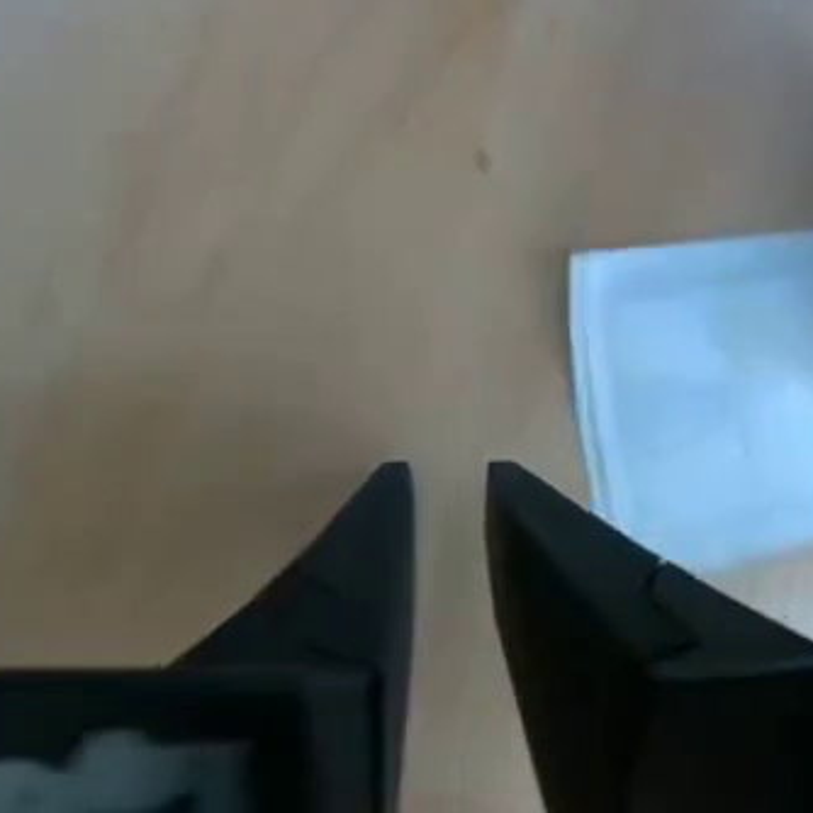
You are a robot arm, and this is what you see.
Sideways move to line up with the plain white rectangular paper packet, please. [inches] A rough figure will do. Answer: 2 inches to the right
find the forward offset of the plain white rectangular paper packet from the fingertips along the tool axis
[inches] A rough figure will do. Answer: 1 inch
